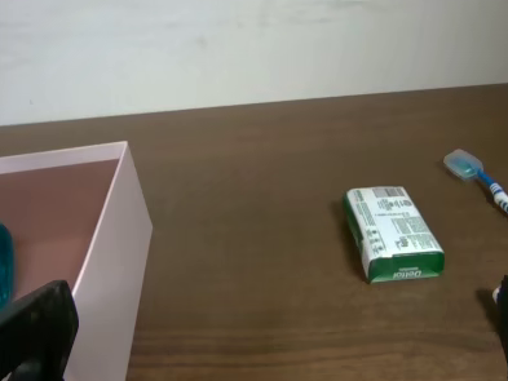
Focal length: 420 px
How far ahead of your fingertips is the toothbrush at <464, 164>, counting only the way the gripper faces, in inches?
12.1 inches

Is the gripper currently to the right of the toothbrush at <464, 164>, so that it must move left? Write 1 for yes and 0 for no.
0

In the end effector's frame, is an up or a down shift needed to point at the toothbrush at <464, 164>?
down

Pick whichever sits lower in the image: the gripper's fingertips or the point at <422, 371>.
the point at <422, 371>

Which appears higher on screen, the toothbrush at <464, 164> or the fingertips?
the toothbrush at <464, 164>

